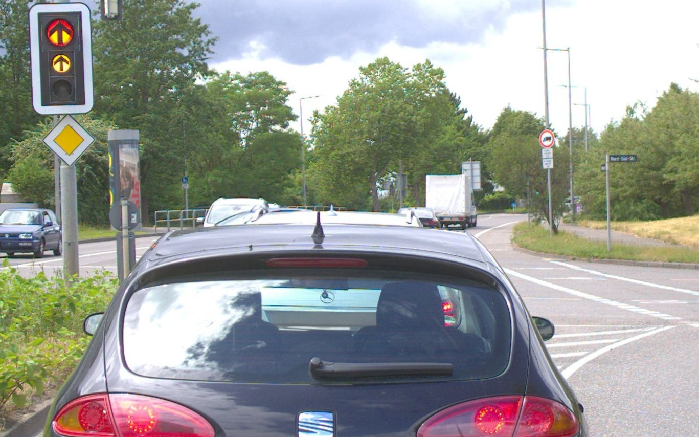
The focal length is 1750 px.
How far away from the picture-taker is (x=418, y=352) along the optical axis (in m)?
5.44

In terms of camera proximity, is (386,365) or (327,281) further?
(386,365)

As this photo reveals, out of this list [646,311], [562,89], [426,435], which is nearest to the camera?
[426,435]

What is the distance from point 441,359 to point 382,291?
1.44ft

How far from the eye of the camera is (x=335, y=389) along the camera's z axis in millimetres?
4808

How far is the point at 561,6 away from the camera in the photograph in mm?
66493

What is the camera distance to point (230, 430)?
4.77 metres

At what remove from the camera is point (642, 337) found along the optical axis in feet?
67.1

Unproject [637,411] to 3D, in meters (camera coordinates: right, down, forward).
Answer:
(2.20, 1.46, 13.39)

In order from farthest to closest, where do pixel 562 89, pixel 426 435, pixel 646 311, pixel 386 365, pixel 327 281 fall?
pixel 562 89
pixel 646 311
pixel 386 365
pixel 327 281
pixel 426 435

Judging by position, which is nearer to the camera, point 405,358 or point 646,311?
point 405,358

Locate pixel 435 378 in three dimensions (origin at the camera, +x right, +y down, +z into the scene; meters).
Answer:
(0.25, 0.46, 5.11)

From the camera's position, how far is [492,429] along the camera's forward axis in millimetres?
4873

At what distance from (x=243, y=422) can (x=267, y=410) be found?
0.09 m

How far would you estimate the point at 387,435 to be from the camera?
4.78 metres

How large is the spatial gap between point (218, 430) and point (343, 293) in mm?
616

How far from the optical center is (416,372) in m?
5.46

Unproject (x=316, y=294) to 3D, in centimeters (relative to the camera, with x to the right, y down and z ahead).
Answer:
(-10, 22, 520)

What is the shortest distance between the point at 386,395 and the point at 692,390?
34.8ft

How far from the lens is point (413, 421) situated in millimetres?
4850

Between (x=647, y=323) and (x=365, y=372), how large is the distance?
18.2 metres

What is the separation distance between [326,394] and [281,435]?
9.7 inches
